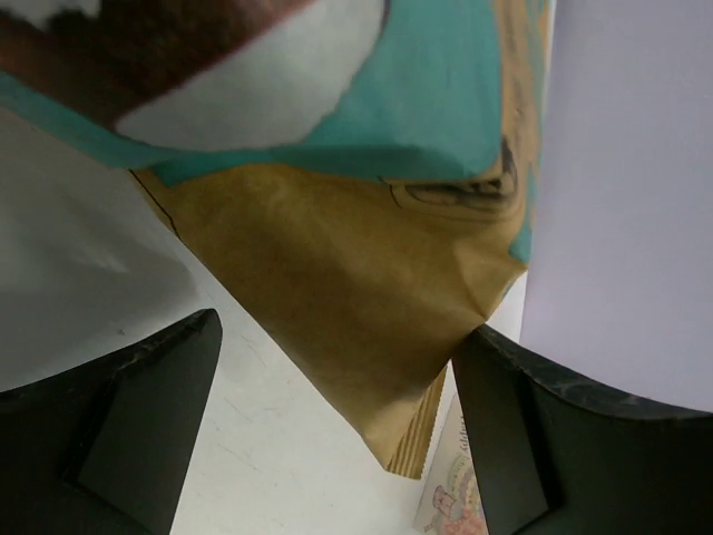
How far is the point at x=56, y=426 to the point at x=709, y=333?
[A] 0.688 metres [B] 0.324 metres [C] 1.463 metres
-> A
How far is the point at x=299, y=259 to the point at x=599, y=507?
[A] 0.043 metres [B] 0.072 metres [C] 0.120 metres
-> B
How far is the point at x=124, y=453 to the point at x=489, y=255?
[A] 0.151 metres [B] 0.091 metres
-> B
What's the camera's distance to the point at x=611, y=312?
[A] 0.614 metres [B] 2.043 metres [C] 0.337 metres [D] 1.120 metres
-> A
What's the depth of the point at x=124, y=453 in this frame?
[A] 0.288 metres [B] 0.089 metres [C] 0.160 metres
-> B
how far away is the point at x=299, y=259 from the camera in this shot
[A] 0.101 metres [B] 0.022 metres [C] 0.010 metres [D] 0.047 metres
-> A
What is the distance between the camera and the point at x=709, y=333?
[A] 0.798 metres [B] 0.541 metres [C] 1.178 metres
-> B
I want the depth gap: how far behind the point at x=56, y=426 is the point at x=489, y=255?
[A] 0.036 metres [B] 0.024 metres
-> A
